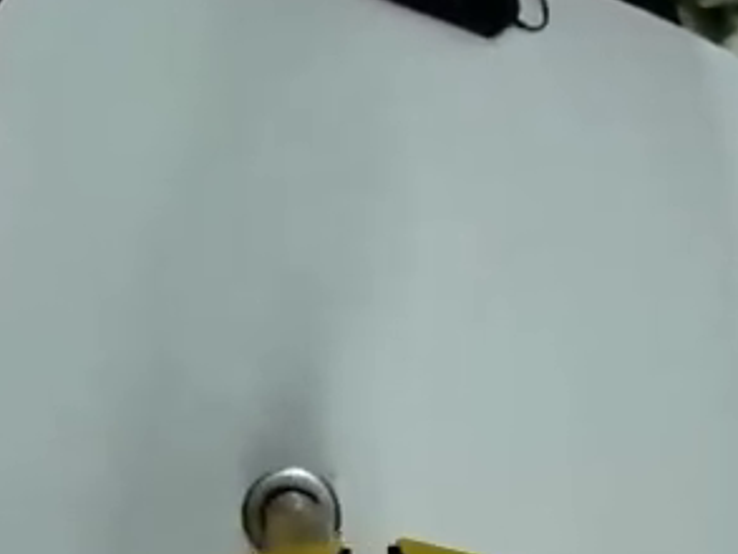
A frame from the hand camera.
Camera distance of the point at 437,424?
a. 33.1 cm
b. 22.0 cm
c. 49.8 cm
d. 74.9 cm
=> b
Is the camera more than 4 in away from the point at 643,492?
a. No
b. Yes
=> b
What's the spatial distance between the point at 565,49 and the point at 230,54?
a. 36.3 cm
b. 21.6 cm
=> b
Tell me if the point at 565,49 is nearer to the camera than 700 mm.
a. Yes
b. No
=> a
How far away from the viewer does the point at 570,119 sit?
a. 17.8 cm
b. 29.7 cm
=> b
